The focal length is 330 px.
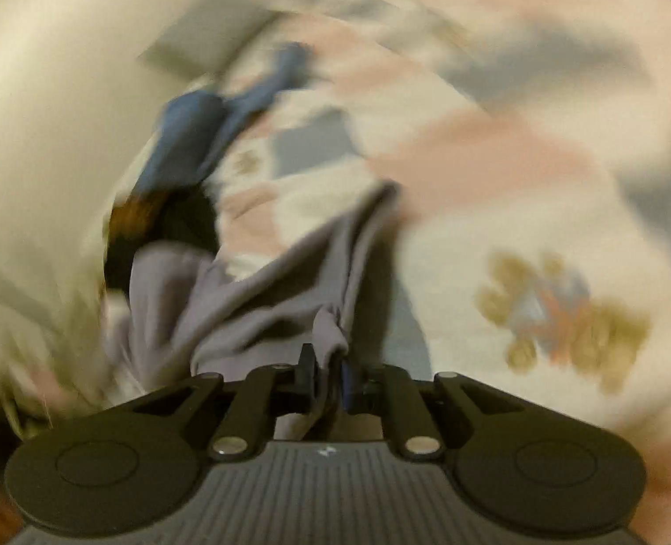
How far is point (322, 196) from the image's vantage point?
0.901 feet

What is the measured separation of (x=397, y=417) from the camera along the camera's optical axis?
68mm

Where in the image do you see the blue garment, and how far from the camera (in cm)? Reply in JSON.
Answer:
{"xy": [201, 132], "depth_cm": 48.4}

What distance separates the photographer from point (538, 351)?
100 millimetres

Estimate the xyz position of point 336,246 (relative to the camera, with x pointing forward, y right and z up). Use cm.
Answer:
(18.2, 0.1, 1.4)

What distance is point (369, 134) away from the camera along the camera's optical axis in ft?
0.906

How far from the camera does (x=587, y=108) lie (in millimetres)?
115

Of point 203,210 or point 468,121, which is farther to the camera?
point 203,210

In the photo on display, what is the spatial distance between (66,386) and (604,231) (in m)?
1.318

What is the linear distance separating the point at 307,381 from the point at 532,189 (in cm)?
12.1

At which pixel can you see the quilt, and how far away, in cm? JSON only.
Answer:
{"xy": [509, 175], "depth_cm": 13.7}

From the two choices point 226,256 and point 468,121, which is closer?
point 468,121

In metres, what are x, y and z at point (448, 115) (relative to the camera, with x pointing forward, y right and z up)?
(0.209, 0.082, 0.113)

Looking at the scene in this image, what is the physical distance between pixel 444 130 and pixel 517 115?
58 mm

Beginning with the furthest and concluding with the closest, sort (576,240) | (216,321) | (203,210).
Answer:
(203,210) > (216,321) > (576,240)

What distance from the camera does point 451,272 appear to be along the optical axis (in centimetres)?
14.4

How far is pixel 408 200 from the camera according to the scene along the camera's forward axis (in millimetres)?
189

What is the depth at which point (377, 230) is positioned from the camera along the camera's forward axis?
17.5 centimetres

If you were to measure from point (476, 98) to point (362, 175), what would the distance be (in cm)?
10.8
